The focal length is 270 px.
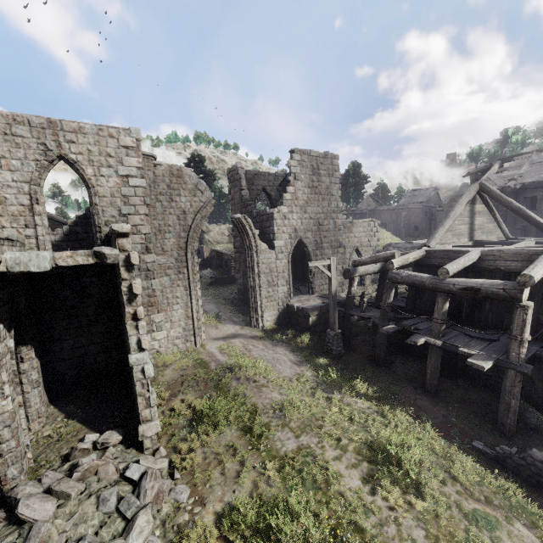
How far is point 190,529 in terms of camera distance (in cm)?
583

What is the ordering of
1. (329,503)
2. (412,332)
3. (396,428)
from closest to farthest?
(329,503), (396,428), (412,332)

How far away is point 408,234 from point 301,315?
1633 inches

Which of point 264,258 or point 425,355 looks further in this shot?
point 264,258

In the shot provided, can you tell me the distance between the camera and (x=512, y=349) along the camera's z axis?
8117 millimetres

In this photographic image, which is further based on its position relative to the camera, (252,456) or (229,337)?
(229,337)

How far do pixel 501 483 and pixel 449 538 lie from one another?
7.62ft

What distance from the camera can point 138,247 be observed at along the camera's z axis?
40.3 feet

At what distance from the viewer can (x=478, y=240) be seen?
14797 mm

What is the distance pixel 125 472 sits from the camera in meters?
6.80

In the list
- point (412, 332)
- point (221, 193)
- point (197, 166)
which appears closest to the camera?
point (412, 332)

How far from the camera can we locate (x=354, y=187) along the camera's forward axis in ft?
238

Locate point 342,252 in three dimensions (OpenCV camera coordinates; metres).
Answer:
(5.23, -1.41, 20.05)

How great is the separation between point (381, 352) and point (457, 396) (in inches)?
121

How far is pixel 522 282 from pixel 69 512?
12741 mm

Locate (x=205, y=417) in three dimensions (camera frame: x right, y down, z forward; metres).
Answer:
(-2.12, 4.71, 8.73)

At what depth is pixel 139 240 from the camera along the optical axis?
12.3 metres

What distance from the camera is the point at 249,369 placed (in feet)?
39.1

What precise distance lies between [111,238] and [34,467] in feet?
23.9

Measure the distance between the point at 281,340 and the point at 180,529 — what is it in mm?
9306

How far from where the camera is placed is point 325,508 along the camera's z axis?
6.30 meters

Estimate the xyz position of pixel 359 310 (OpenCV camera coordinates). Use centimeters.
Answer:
(461, 207, 1426)

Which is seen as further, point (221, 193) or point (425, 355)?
point (221, 193)
